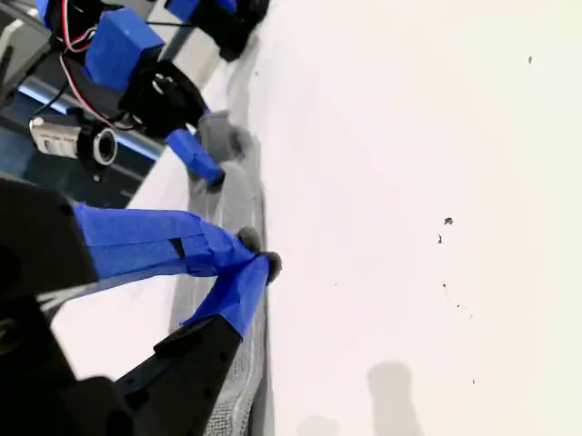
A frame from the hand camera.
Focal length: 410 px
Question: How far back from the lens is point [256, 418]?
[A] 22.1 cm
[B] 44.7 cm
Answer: A

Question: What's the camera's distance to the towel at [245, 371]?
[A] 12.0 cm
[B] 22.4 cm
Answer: B

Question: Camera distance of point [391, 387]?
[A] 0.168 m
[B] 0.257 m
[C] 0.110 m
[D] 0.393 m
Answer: A

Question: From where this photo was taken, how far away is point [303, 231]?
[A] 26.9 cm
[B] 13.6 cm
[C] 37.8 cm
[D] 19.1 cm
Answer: A

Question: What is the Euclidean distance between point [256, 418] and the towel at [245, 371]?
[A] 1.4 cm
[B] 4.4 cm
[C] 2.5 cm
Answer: C

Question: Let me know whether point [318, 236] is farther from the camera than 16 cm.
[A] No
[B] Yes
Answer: B

